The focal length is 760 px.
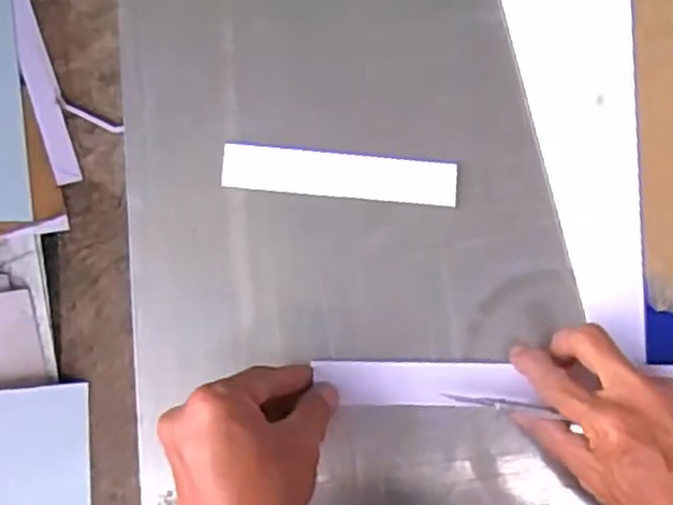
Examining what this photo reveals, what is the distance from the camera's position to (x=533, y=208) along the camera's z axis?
1.617 ft

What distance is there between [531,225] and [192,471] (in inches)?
10.22

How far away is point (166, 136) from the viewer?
0.49 metres

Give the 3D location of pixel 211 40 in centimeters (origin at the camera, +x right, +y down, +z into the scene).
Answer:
(-8.1, -13.9, 50.1)

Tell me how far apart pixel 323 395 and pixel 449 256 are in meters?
0.12

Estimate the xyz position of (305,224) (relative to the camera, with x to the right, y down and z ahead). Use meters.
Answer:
(-0.020, -0.018, 0.487)

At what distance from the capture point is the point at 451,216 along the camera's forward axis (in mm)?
490

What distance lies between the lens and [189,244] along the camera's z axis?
0.48 m

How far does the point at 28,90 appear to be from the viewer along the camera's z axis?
4.015 feet

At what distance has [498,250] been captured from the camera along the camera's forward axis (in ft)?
1.61

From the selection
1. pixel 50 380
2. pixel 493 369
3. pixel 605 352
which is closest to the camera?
pixel 605 352

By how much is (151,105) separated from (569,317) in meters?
0.30

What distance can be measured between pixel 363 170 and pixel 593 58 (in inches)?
6.70

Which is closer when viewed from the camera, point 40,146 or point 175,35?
point 175,35

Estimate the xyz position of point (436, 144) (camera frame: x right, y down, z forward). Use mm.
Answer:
(65, -70, 495)

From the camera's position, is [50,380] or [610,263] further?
[50,380]

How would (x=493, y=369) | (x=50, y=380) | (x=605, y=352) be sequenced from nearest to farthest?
(x=605, y=352), (x=493, y=369), (x=50, y=380)

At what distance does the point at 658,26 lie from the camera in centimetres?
50.3

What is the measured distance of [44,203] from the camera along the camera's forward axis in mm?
1222

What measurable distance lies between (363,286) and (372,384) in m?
0.06

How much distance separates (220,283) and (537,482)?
235mm

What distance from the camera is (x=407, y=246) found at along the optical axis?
1.609ft
